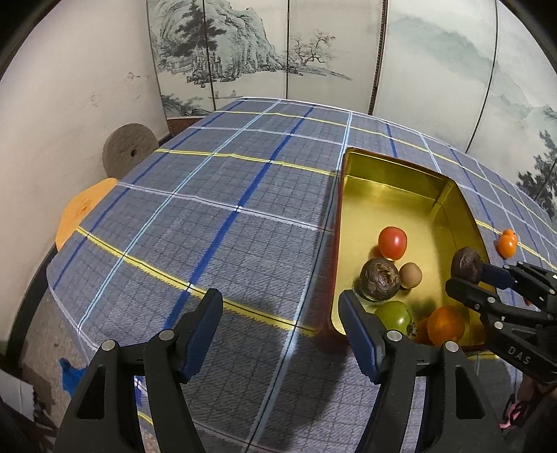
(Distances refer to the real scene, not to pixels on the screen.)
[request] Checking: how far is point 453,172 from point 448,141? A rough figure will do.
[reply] 22 inches
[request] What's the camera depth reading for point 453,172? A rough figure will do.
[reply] 13 inches
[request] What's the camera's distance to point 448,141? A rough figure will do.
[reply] 26 inches
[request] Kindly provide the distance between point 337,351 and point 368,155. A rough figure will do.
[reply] 9 inches
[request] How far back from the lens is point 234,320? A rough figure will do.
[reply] 7 inches
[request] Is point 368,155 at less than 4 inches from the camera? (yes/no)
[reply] no
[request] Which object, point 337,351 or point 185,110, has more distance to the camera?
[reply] point 185,110
